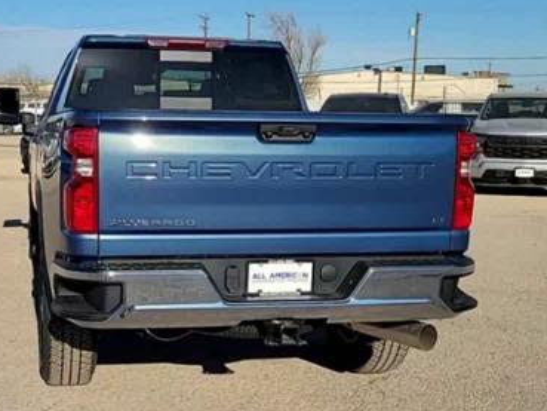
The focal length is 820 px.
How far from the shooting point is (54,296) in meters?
3.91

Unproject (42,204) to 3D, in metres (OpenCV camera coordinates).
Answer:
(-1.32, -0.01, 4.67)

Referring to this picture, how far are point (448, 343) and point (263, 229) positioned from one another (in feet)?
7.84

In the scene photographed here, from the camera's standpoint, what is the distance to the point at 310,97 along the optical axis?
66699 millimetres

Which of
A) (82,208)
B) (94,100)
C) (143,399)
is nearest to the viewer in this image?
(82,208)

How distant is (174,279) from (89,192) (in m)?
0.54

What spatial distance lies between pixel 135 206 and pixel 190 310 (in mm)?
537

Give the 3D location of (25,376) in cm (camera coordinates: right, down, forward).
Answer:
(-147, 101, 485)

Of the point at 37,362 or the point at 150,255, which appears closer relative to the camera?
the point at 150,255

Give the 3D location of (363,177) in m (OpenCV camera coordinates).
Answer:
(0.43, -0.13, 3.97)

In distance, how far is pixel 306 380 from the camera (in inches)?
195

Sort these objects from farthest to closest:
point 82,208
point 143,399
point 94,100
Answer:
1. point 94,100
2. point 143,399
3. point 82,208

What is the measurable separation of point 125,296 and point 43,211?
1.13 metres

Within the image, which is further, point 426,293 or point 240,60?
point 240,60

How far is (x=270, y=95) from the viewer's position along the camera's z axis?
614 centimetres

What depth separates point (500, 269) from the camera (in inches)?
330

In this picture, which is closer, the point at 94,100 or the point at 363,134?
the point at 363,134

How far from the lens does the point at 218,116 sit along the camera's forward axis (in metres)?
3.73

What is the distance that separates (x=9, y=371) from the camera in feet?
16.1

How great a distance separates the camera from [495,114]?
16430 mm

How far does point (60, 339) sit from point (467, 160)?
7.67 ft

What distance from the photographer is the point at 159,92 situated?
230 inches

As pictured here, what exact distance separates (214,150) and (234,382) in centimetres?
172
